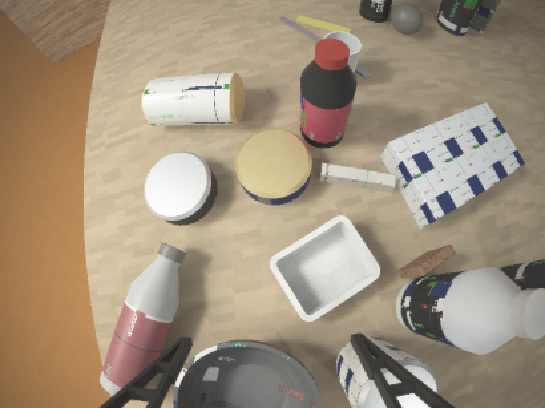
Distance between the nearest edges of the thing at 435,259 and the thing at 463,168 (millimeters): 28 millimeters
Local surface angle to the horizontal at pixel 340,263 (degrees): 0°
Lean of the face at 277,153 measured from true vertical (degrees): 90°
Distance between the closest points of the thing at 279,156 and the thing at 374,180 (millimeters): 11 millimeters
